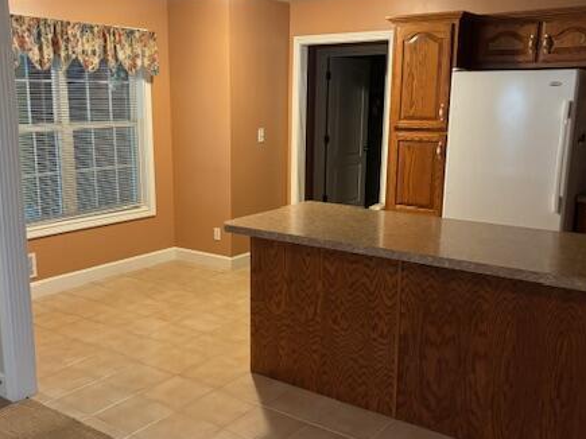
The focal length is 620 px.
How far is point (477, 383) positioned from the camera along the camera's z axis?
2.77 meters

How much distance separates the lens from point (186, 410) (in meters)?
3.04

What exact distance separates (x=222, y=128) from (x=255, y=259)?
2.15 meters

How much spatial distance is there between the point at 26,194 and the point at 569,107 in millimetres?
3829

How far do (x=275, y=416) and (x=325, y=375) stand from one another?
36 cm

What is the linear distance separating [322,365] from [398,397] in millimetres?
426

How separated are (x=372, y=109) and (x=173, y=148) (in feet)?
8.08

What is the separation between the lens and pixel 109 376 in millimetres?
3382

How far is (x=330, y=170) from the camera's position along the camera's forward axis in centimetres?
630

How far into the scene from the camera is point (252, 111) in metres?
5.42

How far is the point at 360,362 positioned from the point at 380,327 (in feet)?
0.76

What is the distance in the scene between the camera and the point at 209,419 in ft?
9.70

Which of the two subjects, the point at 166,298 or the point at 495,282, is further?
the point at 166,298

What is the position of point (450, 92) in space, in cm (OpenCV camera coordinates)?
(112, -91, 448)

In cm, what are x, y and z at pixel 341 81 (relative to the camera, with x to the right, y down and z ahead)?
(48, -137, 618)

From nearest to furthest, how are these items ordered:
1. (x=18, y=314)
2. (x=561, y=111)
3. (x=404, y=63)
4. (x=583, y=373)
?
(x=583, y=373)
(x=18, y=314)
(x=561, y=111)
(x=404, y=63)

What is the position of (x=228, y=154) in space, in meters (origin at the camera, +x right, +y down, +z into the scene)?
(-0.56, -0.56, 5.26)

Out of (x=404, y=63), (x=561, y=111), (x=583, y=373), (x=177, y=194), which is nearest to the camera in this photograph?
(x=583, y=373)

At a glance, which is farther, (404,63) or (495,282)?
(404,63)

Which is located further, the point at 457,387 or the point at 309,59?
the point at 309,59

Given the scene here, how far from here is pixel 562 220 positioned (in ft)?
13.5

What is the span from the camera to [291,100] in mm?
5792

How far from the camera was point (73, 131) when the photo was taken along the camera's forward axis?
480 centimetres
